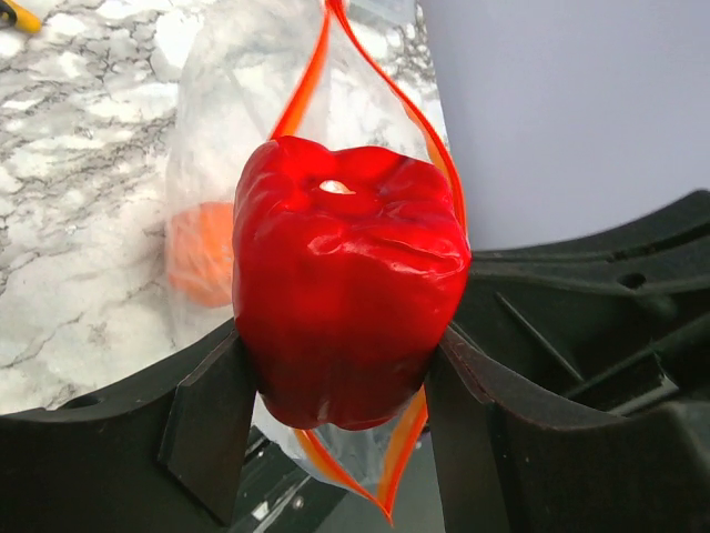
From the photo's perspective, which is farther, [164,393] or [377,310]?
[377,310]

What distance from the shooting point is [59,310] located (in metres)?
0.29

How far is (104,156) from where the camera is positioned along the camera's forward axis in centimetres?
31.0

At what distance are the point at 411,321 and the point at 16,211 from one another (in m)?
0.29

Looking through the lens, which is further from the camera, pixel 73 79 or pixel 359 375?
pixel 73 79

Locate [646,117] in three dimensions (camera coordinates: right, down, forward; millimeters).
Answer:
(360, -193, 536)

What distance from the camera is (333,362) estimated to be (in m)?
0.12

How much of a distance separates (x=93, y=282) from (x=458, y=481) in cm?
30.1

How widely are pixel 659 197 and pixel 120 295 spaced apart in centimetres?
62.8

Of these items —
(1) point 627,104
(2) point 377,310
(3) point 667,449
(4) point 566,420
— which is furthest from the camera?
(1) point 627,104

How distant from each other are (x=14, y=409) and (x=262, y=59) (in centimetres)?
34.4

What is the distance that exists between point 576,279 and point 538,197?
549 mm

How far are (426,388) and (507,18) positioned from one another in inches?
24.30

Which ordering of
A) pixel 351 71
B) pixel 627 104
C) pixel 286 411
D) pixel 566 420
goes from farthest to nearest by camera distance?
pixel 627 104 > pixel 351 71 > pixel 286 411 > pixel 566 420

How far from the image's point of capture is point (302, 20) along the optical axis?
0.45 meters

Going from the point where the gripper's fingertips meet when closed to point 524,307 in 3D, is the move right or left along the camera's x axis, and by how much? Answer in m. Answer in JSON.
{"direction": "right", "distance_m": 0.071}

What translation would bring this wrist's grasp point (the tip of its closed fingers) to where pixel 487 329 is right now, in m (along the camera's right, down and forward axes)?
(0.060, 0.005, 0.029)

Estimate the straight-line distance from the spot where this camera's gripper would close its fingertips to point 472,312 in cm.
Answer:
5.9

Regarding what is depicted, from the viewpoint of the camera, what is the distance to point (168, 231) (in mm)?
344

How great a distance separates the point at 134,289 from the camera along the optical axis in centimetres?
32.6

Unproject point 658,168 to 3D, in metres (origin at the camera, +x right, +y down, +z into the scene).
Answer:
(0.384, -0.132, 0.549)

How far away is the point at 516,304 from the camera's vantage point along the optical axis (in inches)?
6.67

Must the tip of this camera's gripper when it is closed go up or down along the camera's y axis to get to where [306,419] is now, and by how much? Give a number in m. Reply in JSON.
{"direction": "down", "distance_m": 0.027}

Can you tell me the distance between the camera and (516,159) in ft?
2.15

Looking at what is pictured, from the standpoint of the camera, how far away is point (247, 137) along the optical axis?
399 millimetres

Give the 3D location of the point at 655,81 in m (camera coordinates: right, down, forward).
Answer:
(0.358, -0.229, 0.518)

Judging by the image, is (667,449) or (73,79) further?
(73,79)
